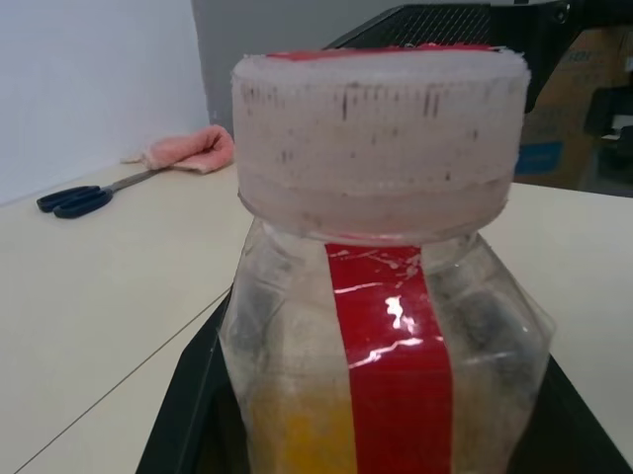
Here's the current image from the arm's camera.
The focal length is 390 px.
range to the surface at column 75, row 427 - 221mm
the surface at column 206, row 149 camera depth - 624mm
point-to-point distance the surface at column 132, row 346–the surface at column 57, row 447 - 76mm
